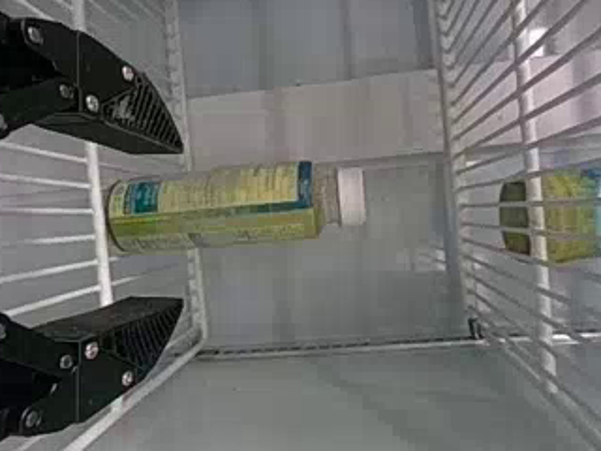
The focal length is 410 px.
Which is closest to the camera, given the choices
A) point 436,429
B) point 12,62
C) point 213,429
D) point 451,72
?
point 12,62

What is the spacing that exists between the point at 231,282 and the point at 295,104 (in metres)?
0.21

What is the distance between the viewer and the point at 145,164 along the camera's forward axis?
0.43 metres

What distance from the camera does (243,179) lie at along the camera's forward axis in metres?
0.27

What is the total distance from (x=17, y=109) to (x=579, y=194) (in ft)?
0.91

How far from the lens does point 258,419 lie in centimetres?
27.7

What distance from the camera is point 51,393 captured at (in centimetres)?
10.9

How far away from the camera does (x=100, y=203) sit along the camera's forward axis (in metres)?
0.28

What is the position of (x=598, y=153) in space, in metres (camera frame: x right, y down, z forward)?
(0.307, -0.075, 0.405)

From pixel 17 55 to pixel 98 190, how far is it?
0.578ft

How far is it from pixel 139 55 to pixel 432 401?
1.418 ft

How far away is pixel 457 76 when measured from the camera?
0.40 meters

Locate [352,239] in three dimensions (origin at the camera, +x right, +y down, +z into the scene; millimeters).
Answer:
(56, 15, 440)

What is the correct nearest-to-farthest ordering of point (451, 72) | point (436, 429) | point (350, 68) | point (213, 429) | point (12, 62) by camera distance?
point (12, 62), point (436, 429), point (213, 429), point (451, 72), point (350, 68)

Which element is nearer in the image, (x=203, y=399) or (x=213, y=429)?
(x=213, y=429)

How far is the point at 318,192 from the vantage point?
0.27 metres

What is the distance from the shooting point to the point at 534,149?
0.24m

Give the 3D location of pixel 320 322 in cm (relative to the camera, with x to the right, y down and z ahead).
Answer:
(2.2, 10.7, 45.1)

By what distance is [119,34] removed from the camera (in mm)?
425

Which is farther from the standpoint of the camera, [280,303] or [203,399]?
[280,303]

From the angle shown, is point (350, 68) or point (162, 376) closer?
point (162, 376)

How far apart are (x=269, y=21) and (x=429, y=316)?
0.36 meters

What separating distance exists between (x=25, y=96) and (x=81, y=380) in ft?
0.26
